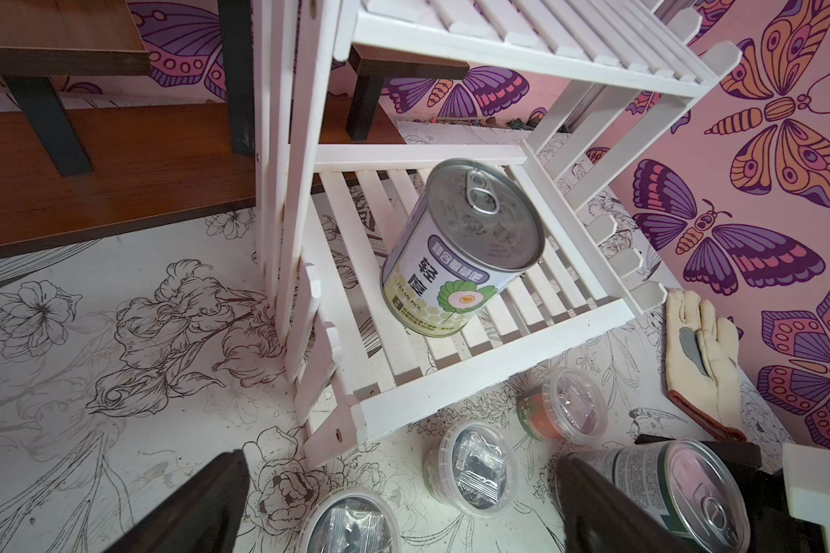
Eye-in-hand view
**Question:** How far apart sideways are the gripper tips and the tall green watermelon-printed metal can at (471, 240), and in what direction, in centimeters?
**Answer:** Right by 3.5 centimeters

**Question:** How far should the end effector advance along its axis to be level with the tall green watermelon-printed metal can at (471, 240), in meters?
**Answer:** Approx. 0.098 meters

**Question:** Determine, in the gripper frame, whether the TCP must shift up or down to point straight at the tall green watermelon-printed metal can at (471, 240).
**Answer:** Up

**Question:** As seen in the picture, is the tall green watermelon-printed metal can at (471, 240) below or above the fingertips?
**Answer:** Above

